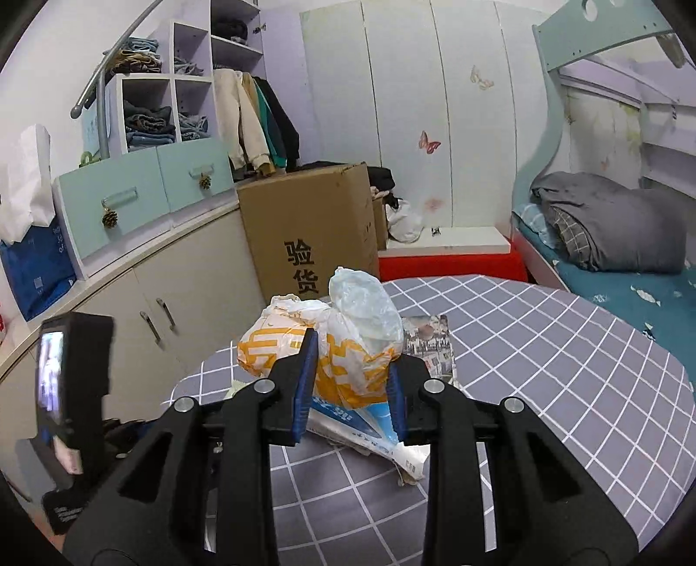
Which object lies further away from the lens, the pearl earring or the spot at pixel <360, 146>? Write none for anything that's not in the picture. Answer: none
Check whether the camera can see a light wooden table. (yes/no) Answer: No.
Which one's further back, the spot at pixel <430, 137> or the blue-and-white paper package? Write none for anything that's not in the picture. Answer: The spot at pixel <430, 137>.
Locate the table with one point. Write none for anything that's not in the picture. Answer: <566, 370>
